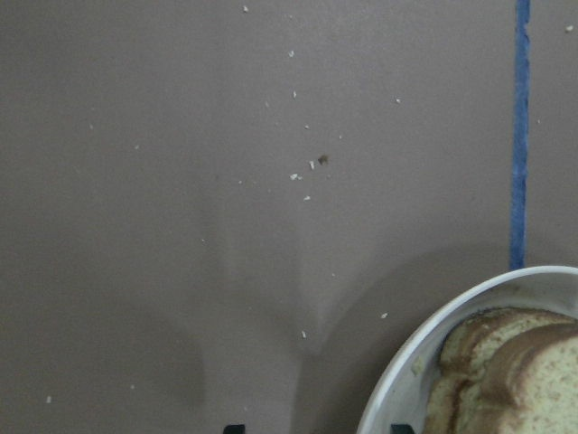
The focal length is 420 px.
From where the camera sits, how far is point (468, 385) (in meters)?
0.172

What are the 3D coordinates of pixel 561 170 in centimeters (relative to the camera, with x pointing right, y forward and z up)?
(15.0, 23.1, 2.7)

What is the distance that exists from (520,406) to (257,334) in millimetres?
104

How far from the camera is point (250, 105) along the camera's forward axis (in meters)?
0.187

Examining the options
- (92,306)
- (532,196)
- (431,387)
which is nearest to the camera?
(92,306)

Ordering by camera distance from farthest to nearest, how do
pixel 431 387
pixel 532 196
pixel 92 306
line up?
pixel 532 196 → pixel 431 387 → pixel 92 306

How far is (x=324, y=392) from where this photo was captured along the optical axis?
18.7cm

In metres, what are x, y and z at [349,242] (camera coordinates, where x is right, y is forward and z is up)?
(0.028, 0.195, -0.011)

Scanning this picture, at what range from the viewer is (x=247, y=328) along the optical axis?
0.591ft

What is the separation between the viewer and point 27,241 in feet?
0.527

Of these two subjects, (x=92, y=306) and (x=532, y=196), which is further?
(x=532, y=196)

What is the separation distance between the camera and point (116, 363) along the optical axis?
6.53 inches

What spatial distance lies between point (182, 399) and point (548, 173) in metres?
0.217

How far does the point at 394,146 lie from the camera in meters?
0.205

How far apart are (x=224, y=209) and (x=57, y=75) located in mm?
85

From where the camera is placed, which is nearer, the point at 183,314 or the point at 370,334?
the point at 183,314

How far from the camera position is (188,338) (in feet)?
0.569

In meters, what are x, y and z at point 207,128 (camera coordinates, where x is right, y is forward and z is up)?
(-0.035, 0.181, 0.039)

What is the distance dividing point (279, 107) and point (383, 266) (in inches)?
3.47

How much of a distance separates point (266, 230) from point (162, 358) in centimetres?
6.8

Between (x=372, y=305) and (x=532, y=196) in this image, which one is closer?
(x=372, y=305)

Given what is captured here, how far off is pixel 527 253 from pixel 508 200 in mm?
30

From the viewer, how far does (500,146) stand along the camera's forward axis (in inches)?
8.72
